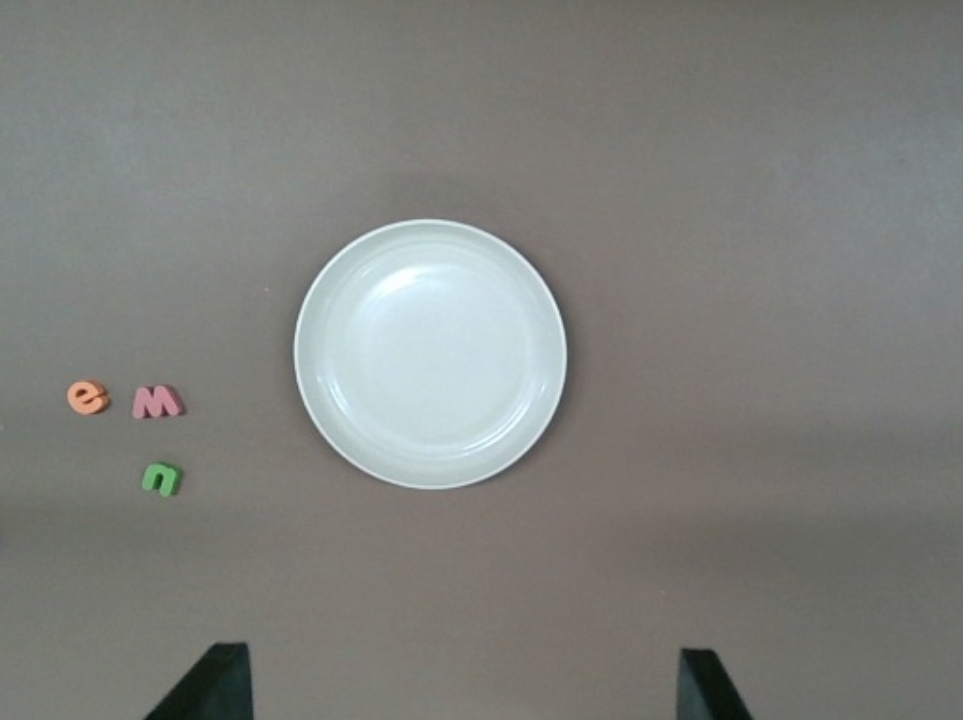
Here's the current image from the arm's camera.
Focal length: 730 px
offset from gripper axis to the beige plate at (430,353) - Left 5 cm and up 5 cm.
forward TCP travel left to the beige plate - 40 cm.
